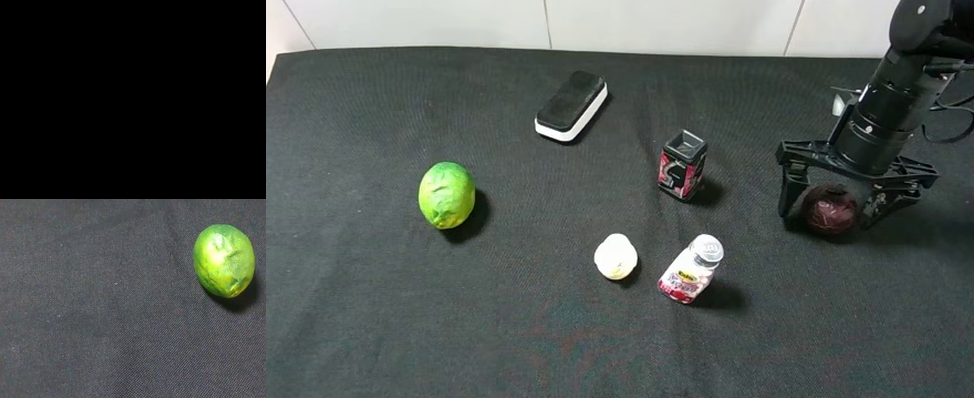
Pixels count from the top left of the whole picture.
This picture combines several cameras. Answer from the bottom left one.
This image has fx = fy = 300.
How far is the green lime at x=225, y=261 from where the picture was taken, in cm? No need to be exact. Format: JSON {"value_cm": 30}
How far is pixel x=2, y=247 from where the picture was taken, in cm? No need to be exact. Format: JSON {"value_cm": 40}
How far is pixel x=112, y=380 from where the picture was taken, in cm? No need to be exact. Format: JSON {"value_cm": 32}
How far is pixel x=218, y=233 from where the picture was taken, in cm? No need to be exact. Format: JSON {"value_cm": 31}
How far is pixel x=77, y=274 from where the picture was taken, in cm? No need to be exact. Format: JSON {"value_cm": 38}
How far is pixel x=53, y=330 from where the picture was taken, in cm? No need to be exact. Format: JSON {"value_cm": 35}
